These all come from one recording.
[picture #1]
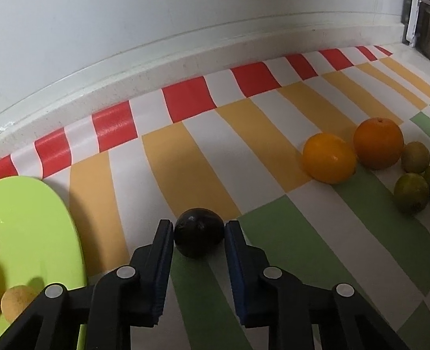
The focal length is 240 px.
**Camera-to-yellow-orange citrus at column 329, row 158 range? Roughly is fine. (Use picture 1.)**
5 inches

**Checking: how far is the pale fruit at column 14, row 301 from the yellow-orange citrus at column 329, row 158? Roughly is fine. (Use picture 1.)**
8 inches

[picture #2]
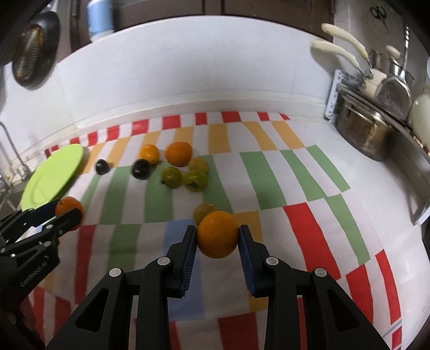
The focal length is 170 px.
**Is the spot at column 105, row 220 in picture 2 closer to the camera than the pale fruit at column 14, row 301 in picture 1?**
no

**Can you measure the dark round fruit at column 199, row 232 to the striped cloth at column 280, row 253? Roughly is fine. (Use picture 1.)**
2 inches

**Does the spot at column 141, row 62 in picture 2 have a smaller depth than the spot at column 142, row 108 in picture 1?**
no

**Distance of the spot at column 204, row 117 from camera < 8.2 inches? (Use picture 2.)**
no

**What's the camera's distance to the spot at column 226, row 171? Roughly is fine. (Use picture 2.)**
9 inches

